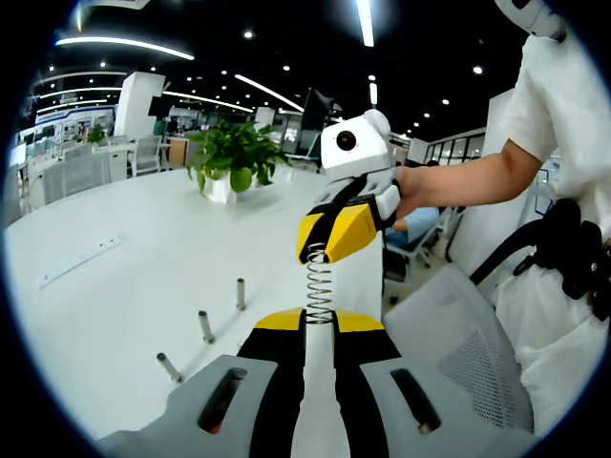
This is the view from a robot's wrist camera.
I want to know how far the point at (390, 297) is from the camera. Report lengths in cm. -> 154.8 cm.
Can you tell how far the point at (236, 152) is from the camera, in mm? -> About 573 mm from the camera.
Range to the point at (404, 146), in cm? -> Depth: 539.0 cm.
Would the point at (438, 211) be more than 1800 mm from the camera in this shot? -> no
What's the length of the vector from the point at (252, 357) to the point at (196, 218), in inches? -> About 22.5 in, straight-line.
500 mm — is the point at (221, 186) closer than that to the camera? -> no
